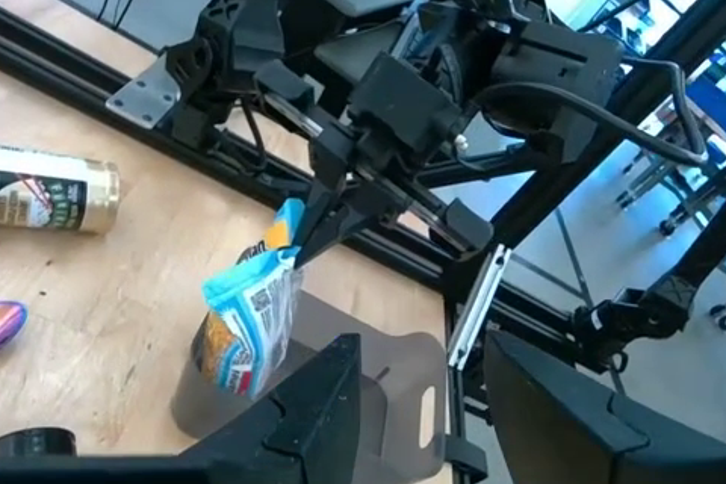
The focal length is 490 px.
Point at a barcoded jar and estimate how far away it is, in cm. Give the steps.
Pixel: (9, 186)
Edge pixels: (24, 226), (30, 149)
Size in the image = sqrt((30 - 24)**2 + (226 - 149)**2) = 77 px
Actual size ~ 5.8 cm
Depth = focal length * actual size / size in the image = 490 * 5.8 / 77 = 36.9 cm
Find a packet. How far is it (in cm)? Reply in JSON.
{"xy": [251, 292], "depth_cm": 27.9}
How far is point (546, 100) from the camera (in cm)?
28.3
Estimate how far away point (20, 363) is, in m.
0.32
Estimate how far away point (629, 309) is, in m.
0.65
